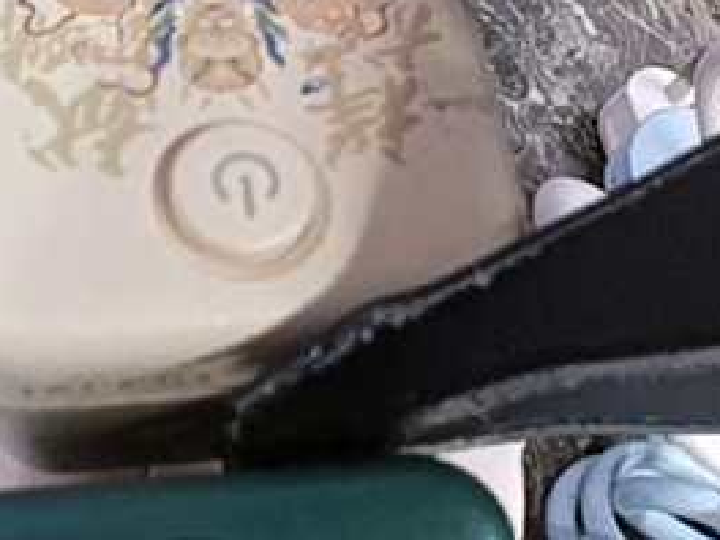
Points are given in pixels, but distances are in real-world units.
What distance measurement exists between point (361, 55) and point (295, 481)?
41mm

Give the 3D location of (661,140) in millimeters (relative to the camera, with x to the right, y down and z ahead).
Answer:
(80, -34, 237)

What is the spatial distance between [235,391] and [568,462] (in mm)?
155

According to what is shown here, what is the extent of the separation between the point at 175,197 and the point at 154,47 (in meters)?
0.016

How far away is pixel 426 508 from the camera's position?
0.073m

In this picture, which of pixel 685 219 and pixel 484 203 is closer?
pixel 685 219

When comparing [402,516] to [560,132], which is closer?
[402,516]

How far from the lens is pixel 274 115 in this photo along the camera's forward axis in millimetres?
85

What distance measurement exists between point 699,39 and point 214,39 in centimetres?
24.2

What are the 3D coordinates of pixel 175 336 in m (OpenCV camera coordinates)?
(-0.015, 0.006, 0.077)

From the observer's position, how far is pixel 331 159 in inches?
3.32

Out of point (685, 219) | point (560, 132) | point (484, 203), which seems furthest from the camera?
point (560, 132)

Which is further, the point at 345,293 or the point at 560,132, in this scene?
the point at 560,132

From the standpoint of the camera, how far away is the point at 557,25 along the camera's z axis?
26.3 centimetres

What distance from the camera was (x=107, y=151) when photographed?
0.080 metres

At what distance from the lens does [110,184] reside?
0.259 ft

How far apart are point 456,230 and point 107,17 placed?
39 mm

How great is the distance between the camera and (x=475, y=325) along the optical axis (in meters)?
0.072

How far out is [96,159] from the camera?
8.0 centimetres

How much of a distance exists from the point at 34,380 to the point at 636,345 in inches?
1.91

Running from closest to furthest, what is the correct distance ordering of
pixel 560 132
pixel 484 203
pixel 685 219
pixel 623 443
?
pixel 685 219, pixel 484 203, pixel 623 443, pixel 560 132

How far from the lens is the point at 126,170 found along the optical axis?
0.080 meters

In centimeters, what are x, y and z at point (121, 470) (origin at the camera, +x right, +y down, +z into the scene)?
(-2.6, 2.2, 9.9)
